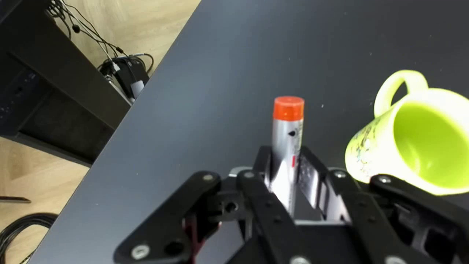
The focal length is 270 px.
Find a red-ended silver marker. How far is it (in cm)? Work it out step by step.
Pixel: (287, 154)
Endpoints: (272, 154), (298, 156)
Size in pixels = √((298 - 272)² + (156 - 154)²) = 26 px
Physical size ≈ 1.5 cm
Depth = focal length · physical size / size in pixels = 270 · 1.5 / 26 = 15.6 cm
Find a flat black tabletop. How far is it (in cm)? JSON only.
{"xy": [183, 128], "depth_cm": 31.8}
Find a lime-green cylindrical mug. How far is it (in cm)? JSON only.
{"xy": [388, 146], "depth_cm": 20.3}
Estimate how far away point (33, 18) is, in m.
0.399
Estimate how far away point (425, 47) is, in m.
0.351
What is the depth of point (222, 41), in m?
0.354
